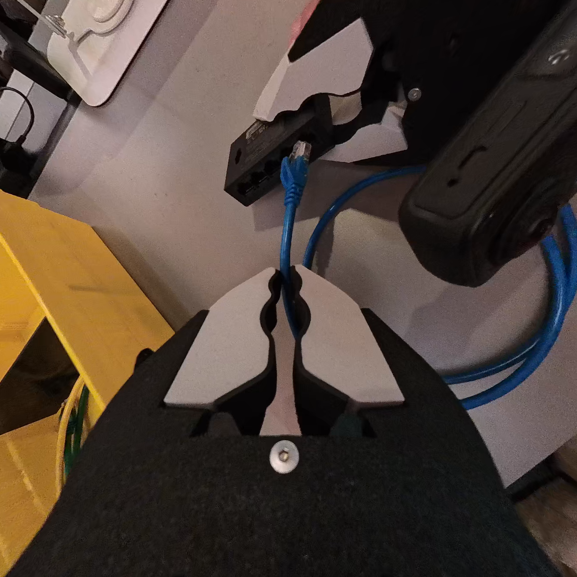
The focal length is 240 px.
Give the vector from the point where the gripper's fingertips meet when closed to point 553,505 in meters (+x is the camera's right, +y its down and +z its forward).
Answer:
(0.189, 0.164, 0.029)

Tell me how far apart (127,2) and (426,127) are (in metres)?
0.40

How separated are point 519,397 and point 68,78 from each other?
1.912 feet

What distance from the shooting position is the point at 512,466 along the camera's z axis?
0.15 metres

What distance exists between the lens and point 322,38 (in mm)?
107

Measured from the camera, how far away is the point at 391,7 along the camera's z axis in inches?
3.51

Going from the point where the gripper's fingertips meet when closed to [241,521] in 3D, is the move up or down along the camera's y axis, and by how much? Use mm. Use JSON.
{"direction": "down", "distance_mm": 50}

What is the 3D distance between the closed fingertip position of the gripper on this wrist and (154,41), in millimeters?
340

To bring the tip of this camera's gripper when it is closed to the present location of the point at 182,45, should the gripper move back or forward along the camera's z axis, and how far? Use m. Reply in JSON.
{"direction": "forward", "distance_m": 0.121}

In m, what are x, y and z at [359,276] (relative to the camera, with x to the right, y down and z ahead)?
(0.056, -0.010, 0.192)

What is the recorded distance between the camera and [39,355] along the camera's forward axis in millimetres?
214

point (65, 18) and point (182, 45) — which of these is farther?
point (65, 18)

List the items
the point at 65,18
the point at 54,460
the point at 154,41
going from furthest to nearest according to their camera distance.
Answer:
the point at 65,18 → the point at 154,41 → the point at 54,460

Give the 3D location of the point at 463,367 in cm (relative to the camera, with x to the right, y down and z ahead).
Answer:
(12.0, 5.5, 16.7)

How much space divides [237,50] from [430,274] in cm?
28.0

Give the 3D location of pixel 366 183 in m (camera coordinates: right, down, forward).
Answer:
(0.061, -0.081, 0.188)

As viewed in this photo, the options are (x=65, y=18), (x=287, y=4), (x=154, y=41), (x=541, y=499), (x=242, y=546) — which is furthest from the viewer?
(x=65, y=18)

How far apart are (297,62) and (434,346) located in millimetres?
191

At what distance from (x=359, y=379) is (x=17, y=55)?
481 millimetres

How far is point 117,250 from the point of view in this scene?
281 millimetres

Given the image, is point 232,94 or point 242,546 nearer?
point 242,546

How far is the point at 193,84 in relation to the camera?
0.26 metres

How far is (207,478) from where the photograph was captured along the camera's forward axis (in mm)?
46

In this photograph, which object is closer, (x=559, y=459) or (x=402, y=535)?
(x=402, y=535)

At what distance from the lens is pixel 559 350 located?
150 mm

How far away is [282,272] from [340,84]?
0.10 meters

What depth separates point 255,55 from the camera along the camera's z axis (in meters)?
0.23
